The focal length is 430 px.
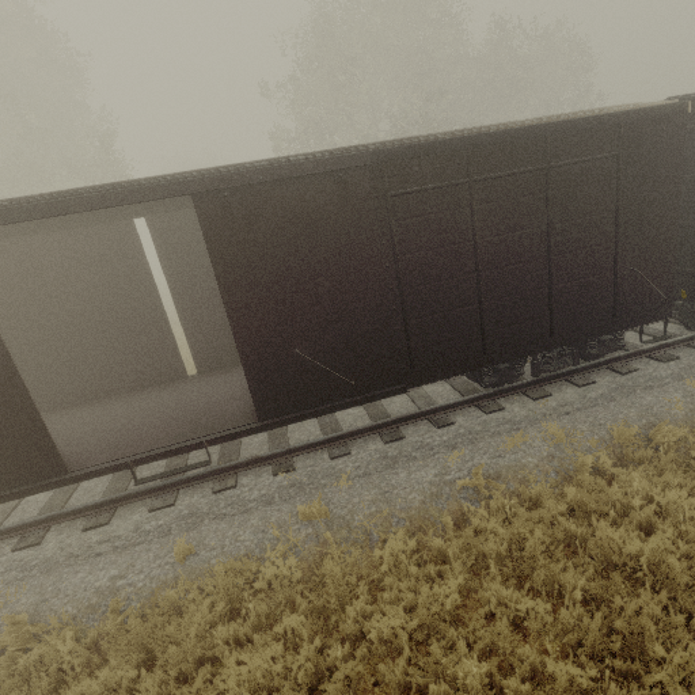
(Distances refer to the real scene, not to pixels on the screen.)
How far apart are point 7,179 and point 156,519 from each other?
2193 centimetres

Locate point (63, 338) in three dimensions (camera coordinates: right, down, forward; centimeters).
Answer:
(-567, -15, 917)

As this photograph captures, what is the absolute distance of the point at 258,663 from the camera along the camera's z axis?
4.46 meters

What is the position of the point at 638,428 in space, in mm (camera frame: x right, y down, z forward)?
(5057, 1405, 7132)

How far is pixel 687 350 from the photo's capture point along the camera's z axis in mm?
9048

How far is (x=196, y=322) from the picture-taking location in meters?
9.62

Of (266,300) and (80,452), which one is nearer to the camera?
(266,300)

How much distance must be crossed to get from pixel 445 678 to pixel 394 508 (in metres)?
2.49

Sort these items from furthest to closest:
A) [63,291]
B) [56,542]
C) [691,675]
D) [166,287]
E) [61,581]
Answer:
1. [166,287]
2. [63,291]
3. [56,542]
4. [61,581]
5. [691,675]

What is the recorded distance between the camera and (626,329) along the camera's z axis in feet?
25.9

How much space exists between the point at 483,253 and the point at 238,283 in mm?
3826

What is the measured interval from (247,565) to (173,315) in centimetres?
2490

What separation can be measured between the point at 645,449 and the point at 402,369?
4269 millimetres

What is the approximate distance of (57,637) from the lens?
209 inches

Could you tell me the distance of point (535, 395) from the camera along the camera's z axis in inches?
330

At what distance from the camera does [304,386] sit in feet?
22.6

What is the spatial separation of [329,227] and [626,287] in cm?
552

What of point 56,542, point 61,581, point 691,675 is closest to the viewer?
point 691,675

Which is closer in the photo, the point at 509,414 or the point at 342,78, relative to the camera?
the point at 509,414

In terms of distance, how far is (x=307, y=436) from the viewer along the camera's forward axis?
8812 mm

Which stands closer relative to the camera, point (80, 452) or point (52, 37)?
point (80, 452)

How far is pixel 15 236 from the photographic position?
8.53 meters

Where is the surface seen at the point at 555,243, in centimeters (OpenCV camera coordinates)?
(350, -173, 714)
